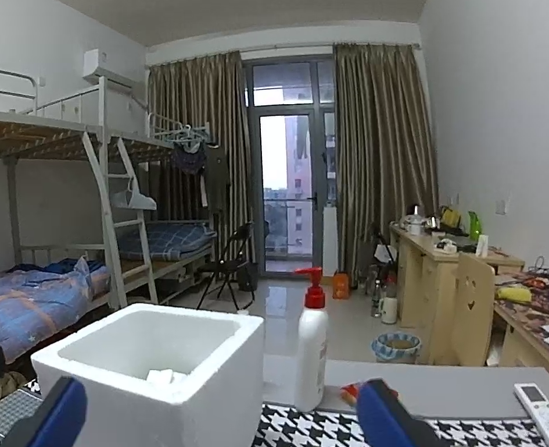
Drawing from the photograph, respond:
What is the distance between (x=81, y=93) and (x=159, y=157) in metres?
1.523

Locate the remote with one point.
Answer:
(547, 416)

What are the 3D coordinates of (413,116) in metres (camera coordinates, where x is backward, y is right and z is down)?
(-3.643, 1.562, -1.217)

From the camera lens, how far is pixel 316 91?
4.005 metres

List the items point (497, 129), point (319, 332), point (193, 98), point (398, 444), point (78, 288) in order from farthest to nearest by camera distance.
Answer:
point (193, 98), point (497, 129), point (78, 288), point (319, 332), point (398, 444)

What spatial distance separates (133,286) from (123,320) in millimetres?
1989

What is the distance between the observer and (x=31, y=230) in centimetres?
241.1

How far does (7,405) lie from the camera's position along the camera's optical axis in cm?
37.9

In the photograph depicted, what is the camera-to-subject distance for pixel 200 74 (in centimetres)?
403.7

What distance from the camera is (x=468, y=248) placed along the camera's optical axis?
1.967 m

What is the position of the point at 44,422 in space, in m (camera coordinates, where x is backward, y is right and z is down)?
(-0.070, -0.061, 0.052)

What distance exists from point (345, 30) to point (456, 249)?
10.050 ft

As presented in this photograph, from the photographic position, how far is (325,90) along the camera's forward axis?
13.125ft

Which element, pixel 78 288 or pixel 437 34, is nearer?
pixel 78 288

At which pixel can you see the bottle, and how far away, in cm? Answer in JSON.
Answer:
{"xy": [312, 352], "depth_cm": 43.6}

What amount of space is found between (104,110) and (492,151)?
2572mm

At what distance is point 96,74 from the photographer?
3.111 m

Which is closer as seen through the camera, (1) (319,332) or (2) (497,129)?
(1) (319,332)

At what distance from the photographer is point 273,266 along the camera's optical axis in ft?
14.083
